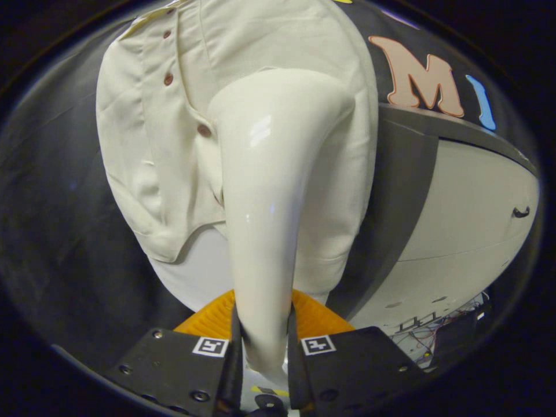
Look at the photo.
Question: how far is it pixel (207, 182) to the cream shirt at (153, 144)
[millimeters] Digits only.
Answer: 82

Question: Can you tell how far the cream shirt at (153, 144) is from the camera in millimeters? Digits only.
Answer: 161

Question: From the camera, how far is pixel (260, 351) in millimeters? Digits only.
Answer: 88

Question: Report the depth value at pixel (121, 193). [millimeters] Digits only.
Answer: 209

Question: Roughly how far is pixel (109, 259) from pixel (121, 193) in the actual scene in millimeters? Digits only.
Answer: 312

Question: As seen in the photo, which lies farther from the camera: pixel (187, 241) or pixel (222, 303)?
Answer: pixel (187, 241)

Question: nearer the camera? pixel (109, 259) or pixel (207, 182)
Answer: pixel (207, 182)

